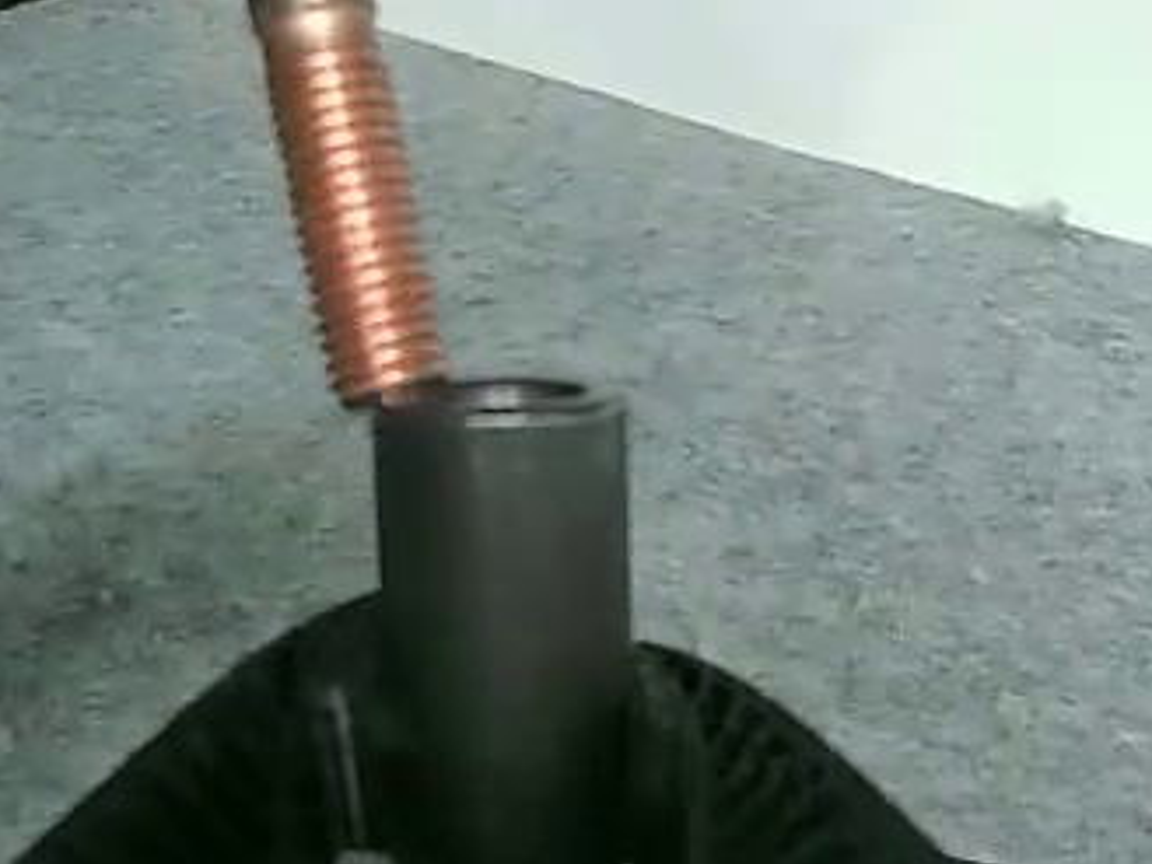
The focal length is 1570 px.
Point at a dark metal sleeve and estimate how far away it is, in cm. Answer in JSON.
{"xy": [505, 676], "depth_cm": 11.1}
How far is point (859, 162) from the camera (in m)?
0.531
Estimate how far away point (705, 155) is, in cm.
54.0
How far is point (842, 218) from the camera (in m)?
0.493
